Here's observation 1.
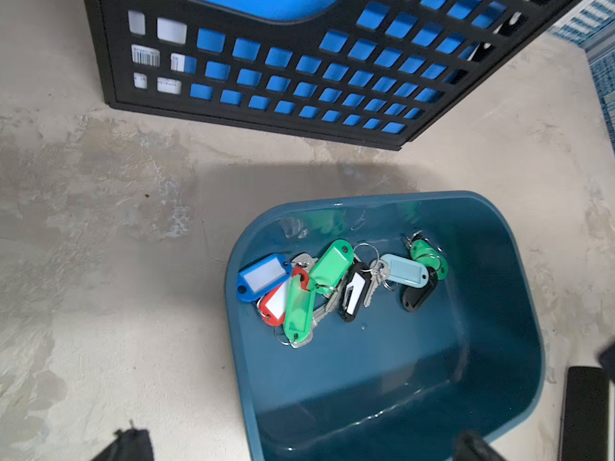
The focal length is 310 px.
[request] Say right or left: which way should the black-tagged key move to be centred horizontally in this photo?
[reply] left
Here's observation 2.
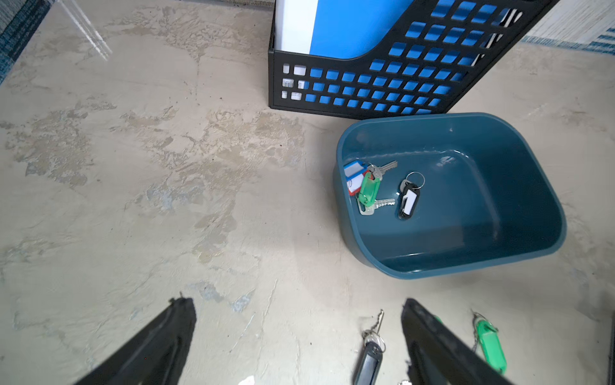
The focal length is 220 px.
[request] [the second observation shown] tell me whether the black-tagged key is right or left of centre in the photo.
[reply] right
